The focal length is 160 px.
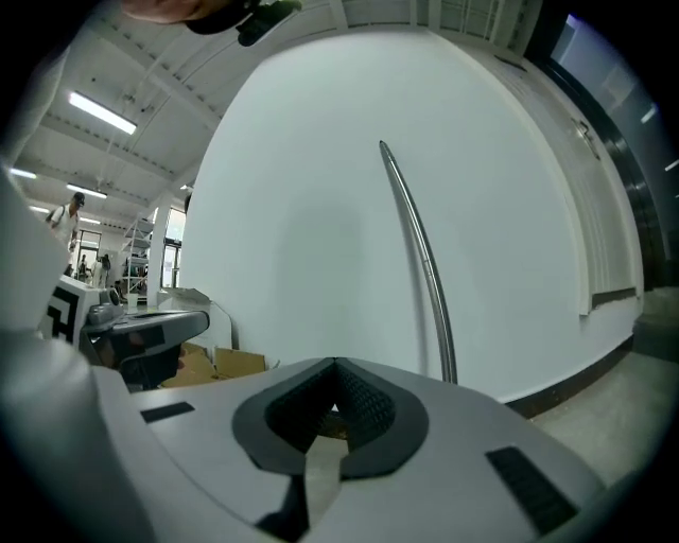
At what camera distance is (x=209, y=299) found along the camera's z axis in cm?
45.9
